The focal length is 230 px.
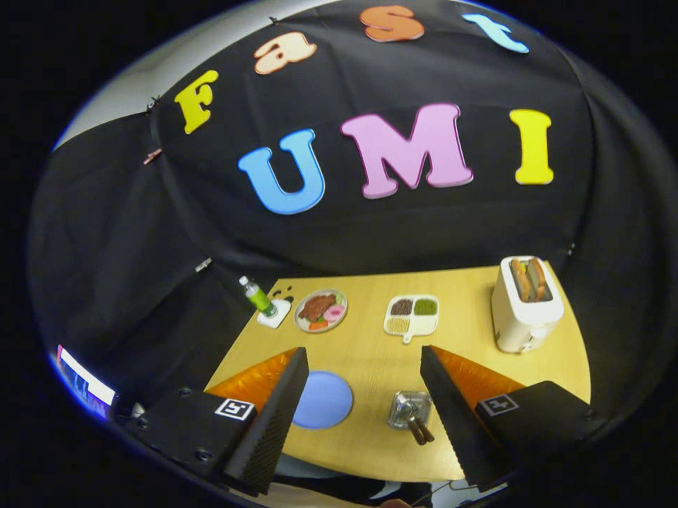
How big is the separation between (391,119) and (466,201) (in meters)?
0.383

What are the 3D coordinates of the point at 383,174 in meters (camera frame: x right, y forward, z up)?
(0.136, 0.685, 0.291)

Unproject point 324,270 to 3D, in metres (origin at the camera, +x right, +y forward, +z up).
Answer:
(-0.065, 1.027, -0.084)

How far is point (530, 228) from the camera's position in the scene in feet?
2.053

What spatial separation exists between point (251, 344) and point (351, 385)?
1.400ft

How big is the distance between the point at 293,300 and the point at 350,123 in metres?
0.774

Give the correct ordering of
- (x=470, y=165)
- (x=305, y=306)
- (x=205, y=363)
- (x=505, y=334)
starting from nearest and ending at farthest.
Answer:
(x=505, y=334), (x=470, y=165), (x=305, y=306), (x=205, y=363)

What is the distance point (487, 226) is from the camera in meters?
0.684

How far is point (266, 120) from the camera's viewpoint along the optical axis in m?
0.646

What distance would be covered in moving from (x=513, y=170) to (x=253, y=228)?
1038 mm

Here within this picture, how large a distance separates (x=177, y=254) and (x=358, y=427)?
44.65 inches

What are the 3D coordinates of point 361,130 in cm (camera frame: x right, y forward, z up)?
(5.6, 61.0, 43.1)

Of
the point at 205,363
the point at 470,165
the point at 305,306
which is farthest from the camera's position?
the point at 205,363

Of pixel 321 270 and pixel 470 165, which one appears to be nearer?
pixel 470 165

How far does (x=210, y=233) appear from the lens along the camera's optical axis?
1063 mm

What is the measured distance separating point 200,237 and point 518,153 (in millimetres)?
1426

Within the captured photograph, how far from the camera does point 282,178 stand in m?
0.784

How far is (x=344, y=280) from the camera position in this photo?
943 millimetres

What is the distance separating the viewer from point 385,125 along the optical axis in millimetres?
578

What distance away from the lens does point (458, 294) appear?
2.115ft

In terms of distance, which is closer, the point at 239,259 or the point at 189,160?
the point at 189,160

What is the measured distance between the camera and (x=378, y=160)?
0.660 m

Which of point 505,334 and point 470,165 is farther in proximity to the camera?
point 470,165
